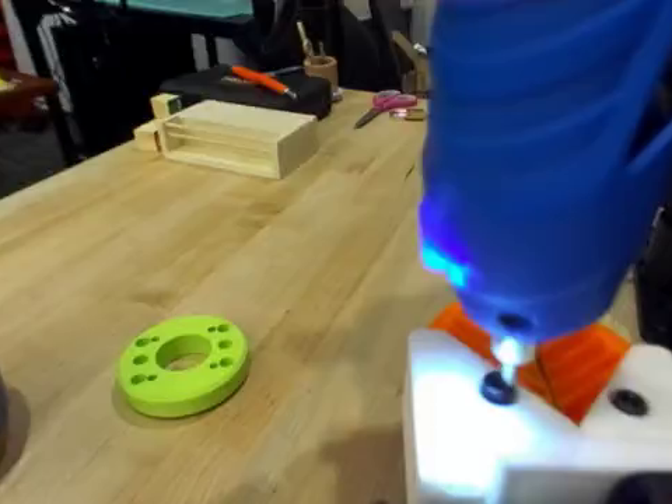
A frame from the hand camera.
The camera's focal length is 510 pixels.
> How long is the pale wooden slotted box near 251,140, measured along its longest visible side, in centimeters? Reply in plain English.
Looks like 21.4 cm.
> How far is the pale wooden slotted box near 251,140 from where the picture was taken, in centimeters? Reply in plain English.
It's 66.0 cm away.
